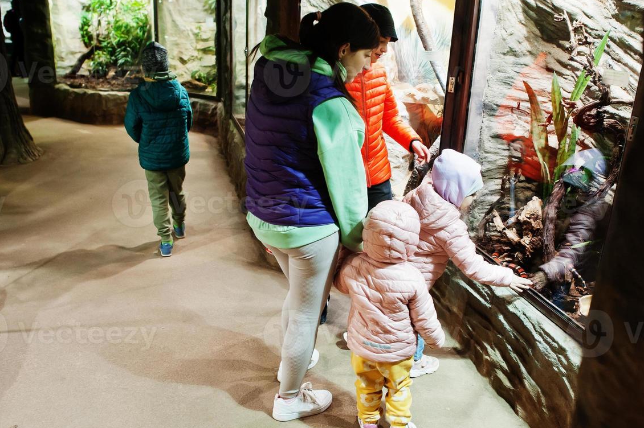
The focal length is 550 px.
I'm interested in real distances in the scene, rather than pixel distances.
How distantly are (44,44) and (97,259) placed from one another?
24.7ft

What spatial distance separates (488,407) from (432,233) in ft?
3.15

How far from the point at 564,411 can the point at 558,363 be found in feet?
0.61

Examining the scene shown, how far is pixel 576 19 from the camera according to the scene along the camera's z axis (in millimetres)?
2595

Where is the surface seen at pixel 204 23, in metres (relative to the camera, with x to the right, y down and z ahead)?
(-2.13, -3.46, 10.08)

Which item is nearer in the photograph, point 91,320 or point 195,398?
point 195,398

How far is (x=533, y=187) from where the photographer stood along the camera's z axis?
2.88 m

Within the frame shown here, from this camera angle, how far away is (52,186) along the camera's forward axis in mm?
5865

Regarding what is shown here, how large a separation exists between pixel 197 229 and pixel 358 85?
8.36 feet

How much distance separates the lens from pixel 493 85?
2.92 metres

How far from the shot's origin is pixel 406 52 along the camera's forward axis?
3791 mm

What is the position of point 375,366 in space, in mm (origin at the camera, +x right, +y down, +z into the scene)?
(215, 609, 2183)

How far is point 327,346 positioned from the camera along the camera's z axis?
121 inches

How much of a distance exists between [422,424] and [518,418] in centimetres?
45

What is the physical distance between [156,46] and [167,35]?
24.2ft

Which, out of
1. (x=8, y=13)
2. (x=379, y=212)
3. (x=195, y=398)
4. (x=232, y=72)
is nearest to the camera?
(x=379, y=212)

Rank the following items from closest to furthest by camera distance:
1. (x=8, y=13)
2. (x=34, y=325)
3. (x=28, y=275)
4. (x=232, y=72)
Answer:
(x=34, y=325), (x=28, y=275), (x=232, y=72), (x=8, y=13)

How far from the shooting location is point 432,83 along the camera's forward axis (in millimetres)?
3612

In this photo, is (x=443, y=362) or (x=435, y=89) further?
(x=435, y=89)

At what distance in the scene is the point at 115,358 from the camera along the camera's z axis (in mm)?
2903

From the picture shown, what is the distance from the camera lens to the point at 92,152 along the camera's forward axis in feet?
24.4

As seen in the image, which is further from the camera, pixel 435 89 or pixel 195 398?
pixel 435 89

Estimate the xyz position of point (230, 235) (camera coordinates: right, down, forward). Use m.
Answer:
(-0.78, 0.19, 4.69)
